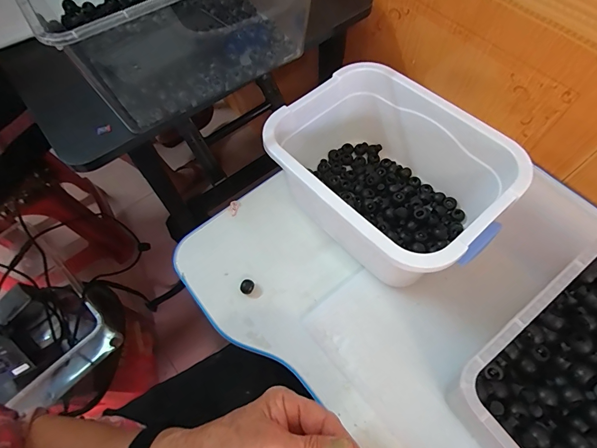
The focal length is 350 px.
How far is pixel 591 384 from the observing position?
0.272 meters

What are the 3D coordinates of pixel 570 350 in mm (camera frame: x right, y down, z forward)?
(221, 103, 288)

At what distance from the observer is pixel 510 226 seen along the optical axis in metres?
0.407

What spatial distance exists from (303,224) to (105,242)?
806mm

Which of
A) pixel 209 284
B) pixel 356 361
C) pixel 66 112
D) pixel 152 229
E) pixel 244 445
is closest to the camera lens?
pixel 244 445

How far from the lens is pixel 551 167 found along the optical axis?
0.501 metres

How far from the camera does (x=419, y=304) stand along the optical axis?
411 millimetres

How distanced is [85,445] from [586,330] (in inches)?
17.03

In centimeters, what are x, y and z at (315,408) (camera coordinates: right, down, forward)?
(1.3, 14.4, 27.6)

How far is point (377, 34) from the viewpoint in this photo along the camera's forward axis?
604 millimetres

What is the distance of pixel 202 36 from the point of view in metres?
0.444

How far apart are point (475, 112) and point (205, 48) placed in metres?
0.404

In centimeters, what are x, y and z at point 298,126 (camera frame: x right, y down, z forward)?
(0.0, -12.2, 44.2)

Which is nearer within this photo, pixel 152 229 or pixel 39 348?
pixel 39 348

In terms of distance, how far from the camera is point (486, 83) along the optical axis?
0.503 m

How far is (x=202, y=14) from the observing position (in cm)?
50.1

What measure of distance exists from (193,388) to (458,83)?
0.580 metres

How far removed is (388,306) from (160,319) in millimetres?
869

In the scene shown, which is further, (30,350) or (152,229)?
(152,229)

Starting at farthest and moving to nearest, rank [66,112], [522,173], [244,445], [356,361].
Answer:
[66,112], [356,361], [522,173], [244,445]

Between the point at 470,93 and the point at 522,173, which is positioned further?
the point at 470,93

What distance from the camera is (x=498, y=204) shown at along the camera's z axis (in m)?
0.337

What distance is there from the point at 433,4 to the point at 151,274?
1043 millimetres
